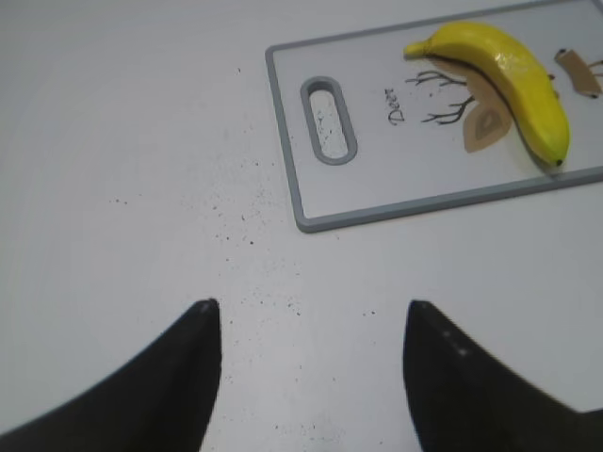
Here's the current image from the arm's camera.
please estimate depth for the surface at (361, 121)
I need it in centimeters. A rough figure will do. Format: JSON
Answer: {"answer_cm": 44}
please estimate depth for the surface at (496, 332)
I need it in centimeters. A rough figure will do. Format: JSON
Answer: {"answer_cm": 33}
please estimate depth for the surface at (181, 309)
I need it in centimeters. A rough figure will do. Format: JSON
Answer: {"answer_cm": 36}
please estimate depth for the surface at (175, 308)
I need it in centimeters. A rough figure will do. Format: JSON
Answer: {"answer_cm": 36}
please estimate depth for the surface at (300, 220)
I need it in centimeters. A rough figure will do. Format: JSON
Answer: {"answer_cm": 38}
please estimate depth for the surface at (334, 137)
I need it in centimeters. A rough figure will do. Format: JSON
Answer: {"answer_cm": 43}
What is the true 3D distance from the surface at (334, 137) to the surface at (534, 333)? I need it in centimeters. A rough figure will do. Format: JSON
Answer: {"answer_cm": 23}
